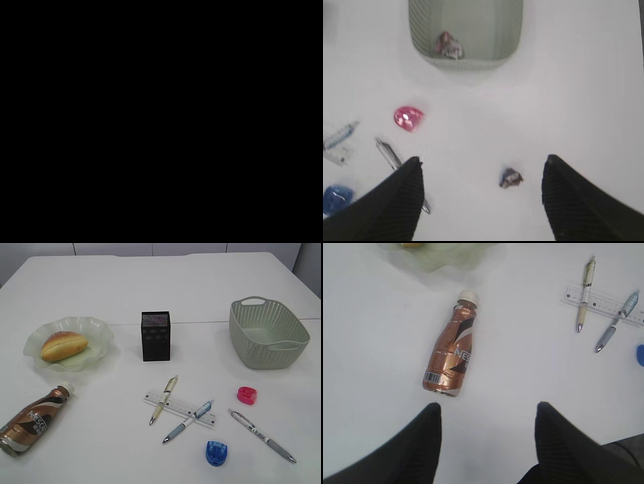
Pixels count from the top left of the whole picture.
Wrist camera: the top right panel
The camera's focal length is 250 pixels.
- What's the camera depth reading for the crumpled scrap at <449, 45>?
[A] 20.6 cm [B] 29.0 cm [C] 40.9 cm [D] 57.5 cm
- C
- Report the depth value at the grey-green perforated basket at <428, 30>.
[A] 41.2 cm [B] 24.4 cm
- A
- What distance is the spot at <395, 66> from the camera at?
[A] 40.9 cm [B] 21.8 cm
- A
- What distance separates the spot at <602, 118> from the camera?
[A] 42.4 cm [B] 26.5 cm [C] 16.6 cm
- A
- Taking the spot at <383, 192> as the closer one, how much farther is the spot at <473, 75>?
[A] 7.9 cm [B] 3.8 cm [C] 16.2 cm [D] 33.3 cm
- D
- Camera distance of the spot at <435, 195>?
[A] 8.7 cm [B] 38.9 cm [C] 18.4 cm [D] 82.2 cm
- B
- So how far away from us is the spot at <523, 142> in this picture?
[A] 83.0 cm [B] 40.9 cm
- B
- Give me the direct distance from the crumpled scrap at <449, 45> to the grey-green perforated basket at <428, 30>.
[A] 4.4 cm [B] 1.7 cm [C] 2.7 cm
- A
